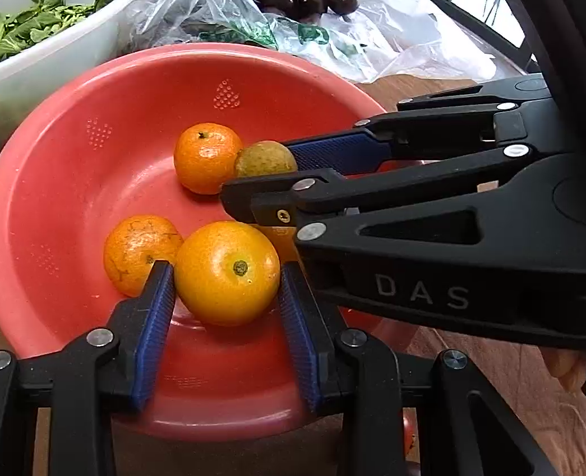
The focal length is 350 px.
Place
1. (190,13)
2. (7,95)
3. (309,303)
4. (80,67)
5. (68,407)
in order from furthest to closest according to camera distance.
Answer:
1. (190,13)
2. (80,67)
3. (7,95)
4. (309,303)
5. (68,407)

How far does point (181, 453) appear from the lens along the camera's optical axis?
0.124 m

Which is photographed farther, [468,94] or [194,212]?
[194,212]

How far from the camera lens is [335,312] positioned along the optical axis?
0.313ft

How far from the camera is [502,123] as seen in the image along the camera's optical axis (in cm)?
8.8

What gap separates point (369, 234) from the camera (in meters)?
0.073

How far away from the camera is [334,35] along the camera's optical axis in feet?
0.703

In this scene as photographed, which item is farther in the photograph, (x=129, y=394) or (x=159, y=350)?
(x=159, y=350)

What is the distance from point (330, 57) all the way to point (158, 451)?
24.8 cm

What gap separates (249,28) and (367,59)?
0.316 ft

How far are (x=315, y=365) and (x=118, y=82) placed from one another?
168 mm

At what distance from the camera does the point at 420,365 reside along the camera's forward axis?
3.16 inches

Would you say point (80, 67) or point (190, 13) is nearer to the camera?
point (80, 67)

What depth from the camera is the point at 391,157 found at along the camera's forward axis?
5.23 inches

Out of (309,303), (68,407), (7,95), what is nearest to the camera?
(68,407)

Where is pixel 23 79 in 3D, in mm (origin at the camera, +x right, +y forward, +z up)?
(-135, 122, 78)

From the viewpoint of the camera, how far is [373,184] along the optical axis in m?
0.085

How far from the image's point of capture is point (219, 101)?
0.625 ft

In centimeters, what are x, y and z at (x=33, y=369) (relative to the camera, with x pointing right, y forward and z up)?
(-5.8, 6.0, -3.4)

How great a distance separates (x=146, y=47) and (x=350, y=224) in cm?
21.2

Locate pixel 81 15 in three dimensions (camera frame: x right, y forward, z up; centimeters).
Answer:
(-15.5, 18.4, 16.6)

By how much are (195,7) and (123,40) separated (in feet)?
0.187

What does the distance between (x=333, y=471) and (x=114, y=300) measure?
0.428 ft
